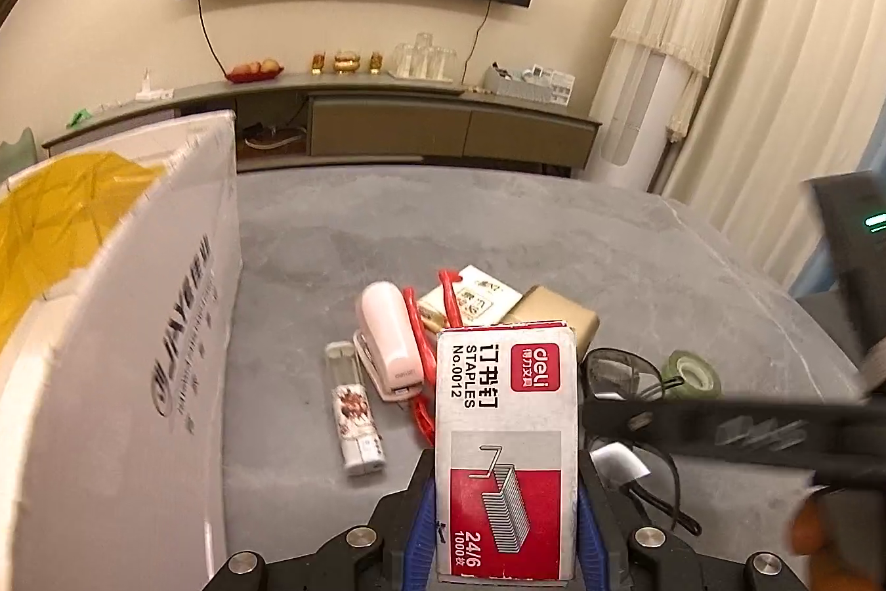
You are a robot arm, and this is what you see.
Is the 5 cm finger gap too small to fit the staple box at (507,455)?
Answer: No.
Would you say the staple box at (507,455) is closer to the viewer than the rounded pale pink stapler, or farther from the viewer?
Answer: Closer.
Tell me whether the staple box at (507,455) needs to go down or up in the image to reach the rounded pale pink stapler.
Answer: Up.
